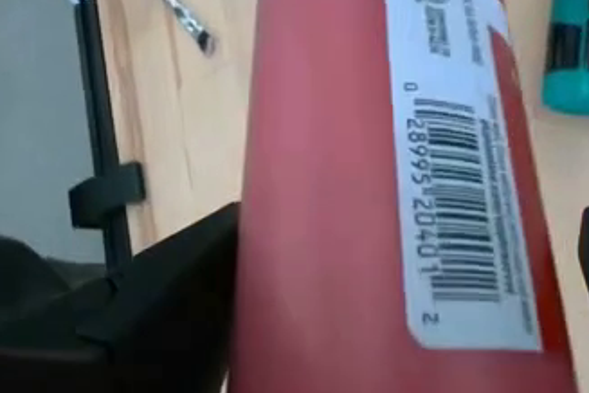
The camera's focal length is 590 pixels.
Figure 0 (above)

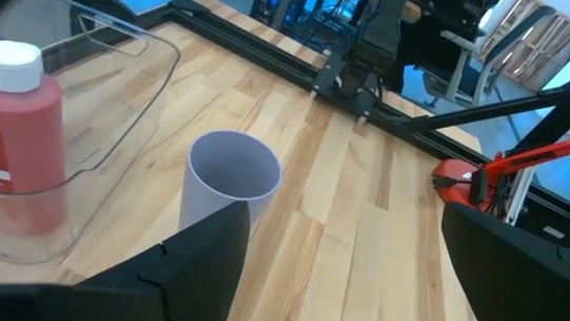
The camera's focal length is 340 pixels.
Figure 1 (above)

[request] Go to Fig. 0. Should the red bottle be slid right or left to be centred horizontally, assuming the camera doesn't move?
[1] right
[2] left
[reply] 2
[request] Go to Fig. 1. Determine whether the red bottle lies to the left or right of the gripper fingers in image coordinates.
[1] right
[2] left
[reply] 2
